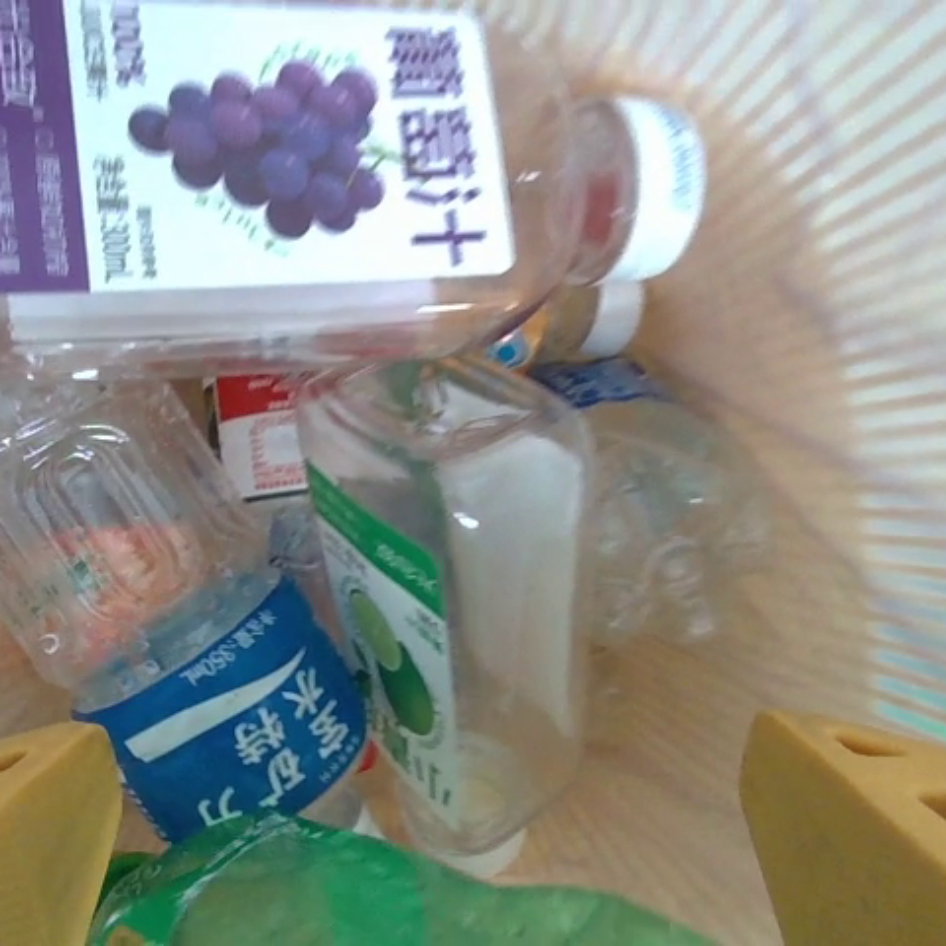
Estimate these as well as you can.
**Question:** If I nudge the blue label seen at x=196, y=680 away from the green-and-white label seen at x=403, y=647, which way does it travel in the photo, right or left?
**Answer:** left

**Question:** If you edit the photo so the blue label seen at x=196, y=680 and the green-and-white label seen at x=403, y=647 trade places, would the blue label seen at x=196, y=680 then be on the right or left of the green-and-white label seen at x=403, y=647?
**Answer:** right

